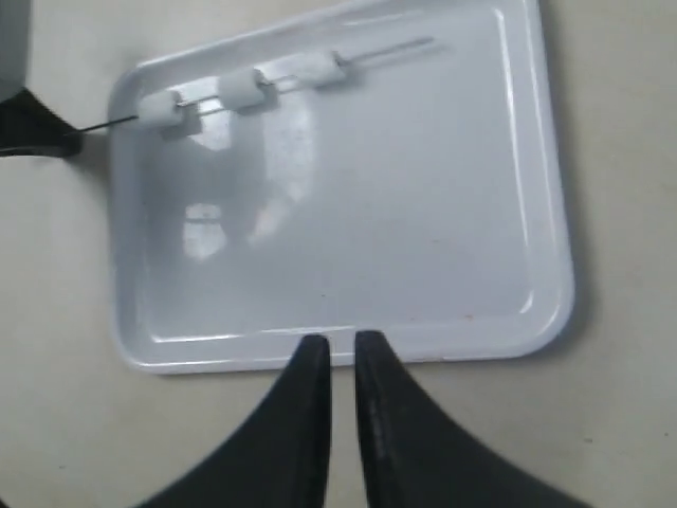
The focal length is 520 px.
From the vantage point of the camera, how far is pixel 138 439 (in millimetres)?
320

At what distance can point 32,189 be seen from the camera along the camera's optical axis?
37.7 cm

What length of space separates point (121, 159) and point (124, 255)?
0.062 meters

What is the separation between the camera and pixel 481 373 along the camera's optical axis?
0.820ft

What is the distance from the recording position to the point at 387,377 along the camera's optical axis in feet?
0.307

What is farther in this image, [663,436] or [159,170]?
[159,170]

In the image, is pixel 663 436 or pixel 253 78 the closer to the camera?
pixel 663 436

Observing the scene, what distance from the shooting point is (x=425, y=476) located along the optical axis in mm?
64

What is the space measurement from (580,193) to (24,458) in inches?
15.02

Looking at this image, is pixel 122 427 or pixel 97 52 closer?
pixel 122 427

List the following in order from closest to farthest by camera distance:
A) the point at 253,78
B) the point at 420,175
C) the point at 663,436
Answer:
the point at 663,436 → the point at 420,175 → the point at 253,78

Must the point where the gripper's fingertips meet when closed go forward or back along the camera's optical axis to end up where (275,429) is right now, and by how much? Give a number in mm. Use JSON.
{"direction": "back", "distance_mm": 42}

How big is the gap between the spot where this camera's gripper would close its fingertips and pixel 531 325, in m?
0.147

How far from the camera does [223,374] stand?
303 millimetres

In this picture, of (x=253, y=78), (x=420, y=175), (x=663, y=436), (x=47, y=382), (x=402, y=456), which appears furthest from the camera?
(x=47, y=382)

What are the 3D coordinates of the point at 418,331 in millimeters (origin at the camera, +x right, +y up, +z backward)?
(41, -50, -260)

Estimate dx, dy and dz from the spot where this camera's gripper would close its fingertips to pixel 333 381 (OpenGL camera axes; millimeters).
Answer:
(-3, -46, -159)

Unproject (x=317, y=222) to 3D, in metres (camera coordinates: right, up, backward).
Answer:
(-0.011, 0.005, -0.288)

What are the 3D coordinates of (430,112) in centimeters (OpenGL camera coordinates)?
(4.8, 6.2, -27.2)

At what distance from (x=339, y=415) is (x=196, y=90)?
21.3 centimetres

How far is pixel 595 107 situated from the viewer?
245 millimetres

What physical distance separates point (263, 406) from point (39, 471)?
1.132 feet

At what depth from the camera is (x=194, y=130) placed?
0.327 m

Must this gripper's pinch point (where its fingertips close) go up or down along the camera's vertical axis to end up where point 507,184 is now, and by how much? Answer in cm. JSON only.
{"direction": "up", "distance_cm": 5.6}

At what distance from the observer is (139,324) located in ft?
1.065

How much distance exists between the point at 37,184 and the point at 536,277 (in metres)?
0.338

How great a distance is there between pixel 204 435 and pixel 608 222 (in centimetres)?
24.2
